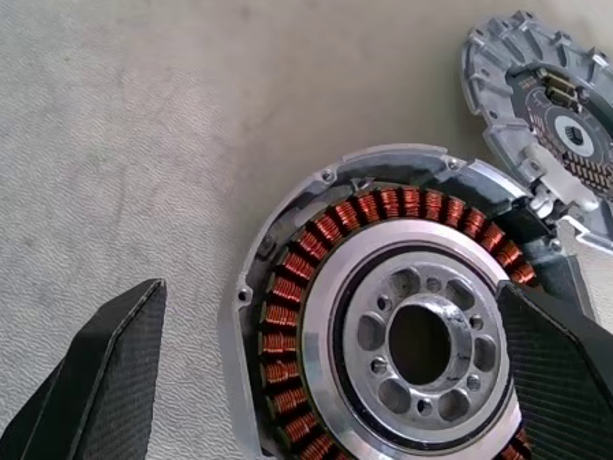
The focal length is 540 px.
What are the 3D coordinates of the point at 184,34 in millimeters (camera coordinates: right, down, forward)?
(-35, -56, 151)

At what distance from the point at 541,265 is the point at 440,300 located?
0.036 meters

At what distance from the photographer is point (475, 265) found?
5.36 inches

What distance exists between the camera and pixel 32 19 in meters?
0.136

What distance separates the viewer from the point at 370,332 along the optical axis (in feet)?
0.411

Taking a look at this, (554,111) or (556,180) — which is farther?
(554,111)

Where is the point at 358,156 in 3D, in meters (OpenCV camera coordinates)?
(0.012, -0.018, 0.130)

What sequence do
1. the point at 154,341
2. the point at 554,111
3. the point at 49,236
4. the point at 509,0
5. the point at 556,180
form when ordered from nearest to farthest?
the point at 154,341
the point at 49,236
the point at 556,180
the point at 554,111
the point at 509,0

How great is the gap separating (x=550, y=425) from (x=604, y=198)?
9.1cm

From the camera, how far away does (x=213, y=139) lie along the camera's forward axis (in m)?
0.146

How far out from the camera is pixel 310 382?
0.117 meters

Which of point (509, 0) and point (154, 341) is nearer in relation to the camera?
point (154, 341)

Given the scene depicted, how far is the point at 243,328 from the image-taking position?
0.404ft

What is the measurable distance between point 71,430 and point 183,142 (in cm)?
9.3

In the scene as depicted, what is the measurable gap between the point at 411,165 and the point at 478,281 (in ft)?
0.108

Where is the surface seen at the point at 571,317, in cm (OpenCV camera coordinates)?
(4.1, 1.4, 8.7)

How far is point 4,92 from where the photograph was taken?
0.421 ft

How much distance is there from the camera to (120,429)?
0.245ft

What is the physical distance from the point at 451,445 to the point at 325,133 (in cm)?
8.9

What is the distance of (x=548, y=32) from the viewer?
184 mm

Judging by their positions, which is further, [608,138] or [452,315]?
[608,138]

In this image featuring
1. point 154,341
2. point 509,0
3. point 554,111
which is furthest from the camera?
point 509,0

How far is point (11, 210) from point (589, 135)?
0.553 feet
